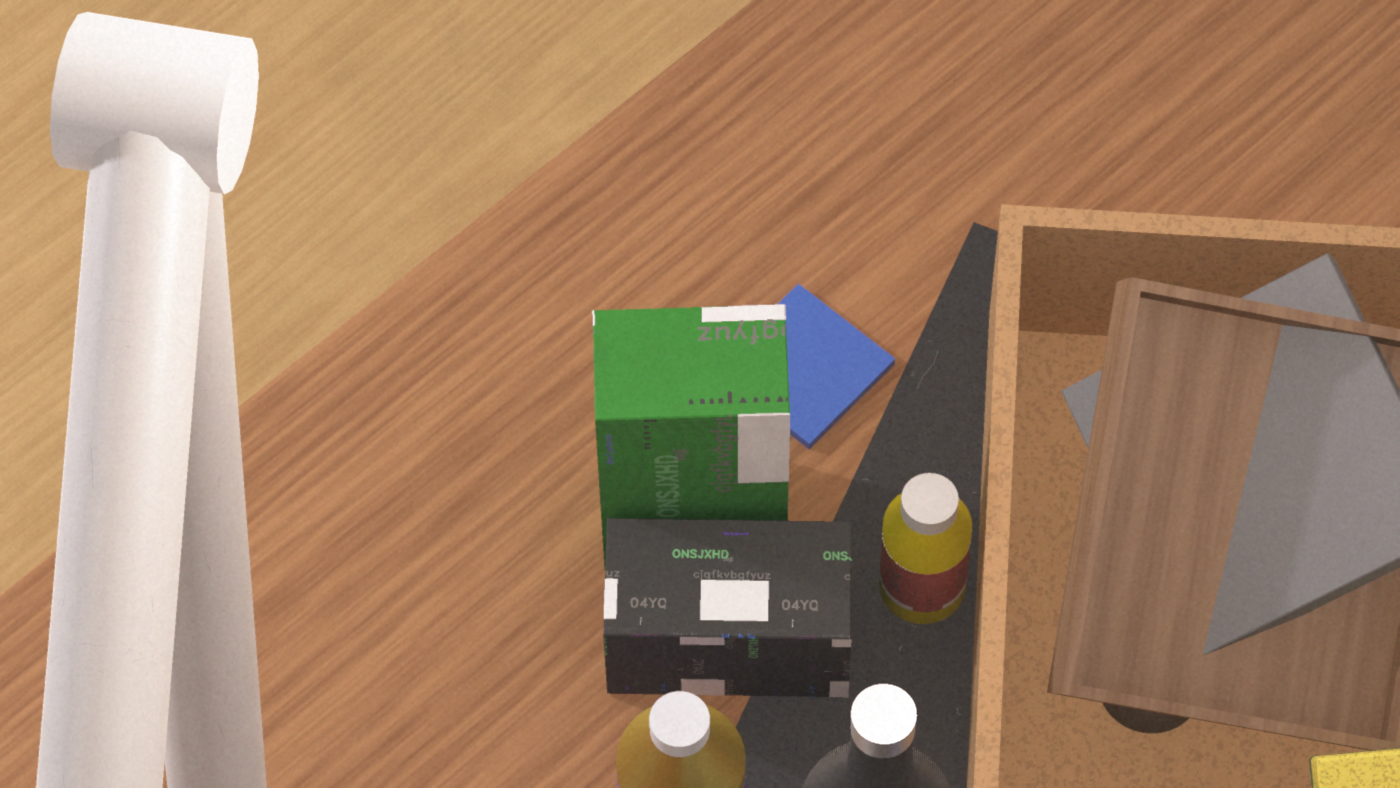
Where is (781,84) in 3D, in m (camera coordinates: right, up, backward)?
(0.048, 0.181, -2.494)

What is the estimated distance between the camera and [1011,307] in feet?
7.494

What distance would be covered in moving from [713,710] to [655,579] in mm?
110

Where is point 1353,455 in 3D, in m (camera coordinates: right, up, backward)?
(0.338, -0.032, -2.204)

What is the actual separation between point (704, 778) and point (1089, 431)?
0.950ft

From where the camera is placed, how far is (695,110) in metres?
2.486

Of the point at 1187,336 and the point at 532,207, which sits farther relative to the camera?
the point at 532,207

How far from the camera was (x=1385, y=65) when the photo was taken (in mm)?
2497

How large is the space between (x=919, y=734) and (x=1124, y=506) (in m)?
0.183

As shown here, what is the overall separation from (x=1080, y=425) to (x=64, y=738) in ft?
2.532

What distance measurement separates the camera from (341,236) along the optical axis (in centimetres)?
338.1

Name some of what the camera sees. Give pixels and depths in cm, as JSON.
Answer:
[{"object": "box", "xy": [728, 607], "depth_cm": 225.1}]

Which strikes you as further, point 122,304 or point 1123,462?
point 1123,462

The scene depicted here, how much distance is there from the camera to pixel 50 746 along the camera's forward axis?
64.52 inches

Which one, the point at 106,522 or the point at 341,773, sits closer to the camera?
the point at 106,522

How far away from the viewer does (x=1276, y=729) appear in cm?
218.7

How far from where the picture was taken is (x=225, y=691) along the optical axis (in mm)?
1982

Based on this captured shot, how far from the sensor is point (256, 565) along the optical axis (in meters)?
2.349
